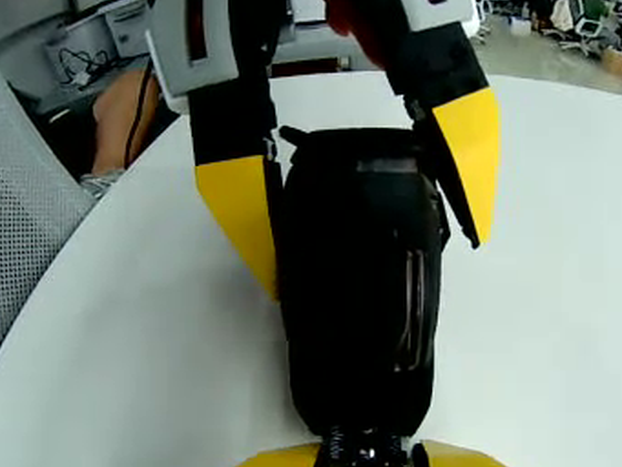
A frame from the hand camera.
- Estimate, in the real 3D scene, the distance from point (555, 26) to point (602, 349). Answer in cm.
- Approximately 528.5 cm.
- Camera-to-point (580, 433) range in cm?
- Approximately 10.5 cm.
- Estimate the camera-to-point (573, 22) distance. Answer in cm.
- Approximately 342.6 cm.
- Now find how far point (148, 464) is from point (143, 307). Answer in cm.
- Approximately 8.6 cm.
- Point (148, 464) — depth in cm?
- Approximately 12.1 cm.
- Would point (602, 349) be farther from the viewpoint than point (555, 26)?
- No.
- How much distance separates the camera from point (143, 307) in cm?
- Approximately 18.7 cm.
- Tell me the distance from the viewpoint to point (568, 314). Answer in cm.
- Approximately 14.8 cm.
